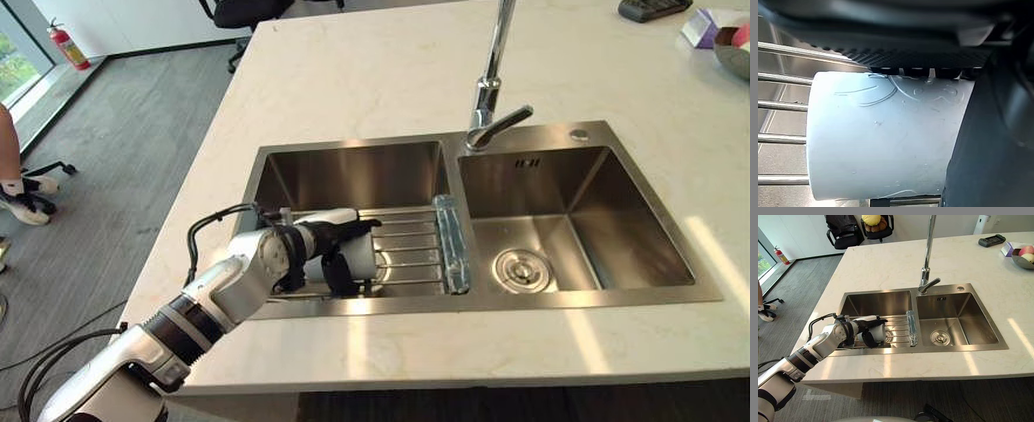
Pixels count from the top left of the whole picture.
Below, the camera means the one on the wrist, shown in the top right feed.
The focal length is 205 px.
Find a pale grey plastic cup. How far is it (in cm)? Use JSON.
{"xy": [882, 134], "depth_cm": 8.5}
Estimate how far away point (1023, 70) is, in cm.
4.5
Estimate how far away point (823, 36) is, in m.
0.049
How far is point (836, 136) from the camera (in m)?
0.081
